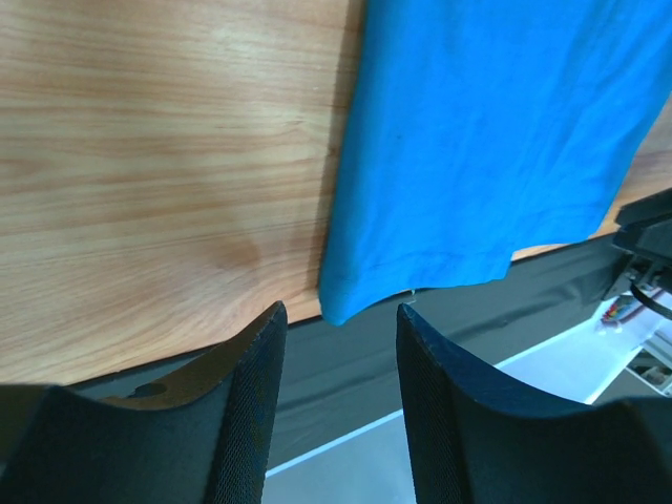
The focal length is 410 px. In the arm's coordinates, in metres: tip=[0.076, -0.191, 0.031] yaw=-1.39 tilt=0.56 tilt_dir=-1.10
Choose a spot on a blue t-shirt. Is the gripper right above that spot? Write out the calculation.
Blue t-shirt: at (502, 116)
Going straight down, the gripper lands at: (308, 271)
Error right in the picture ≈ 0.086 m
Error up in the picture ≈ 0.049 m
Picture right, in the arm's axes = (cos(yaw), sin(yaw)) = (cos(-1.39), sin(-1.39)) = (0.180, -0.984)
Picture up, in the arm's axes = (-sin(yaw), cos(yaw)) = (0.984, 0.180)
Move = error right · picture right + error up · picture up = 0.086 · (0.180, -0.984) + 0.049 · (0.984, 0.180) = (0.064, -0.076) m
Target = tip + move = (0.076, -0.191) + (0.064, -0.076) = (0.140, -0.267) m
Distance to move = √(0.064² + (-0.076)²) = 0.099 m
Lined up (within 0.02 m)? 0.099 ≥ 0.02, so no
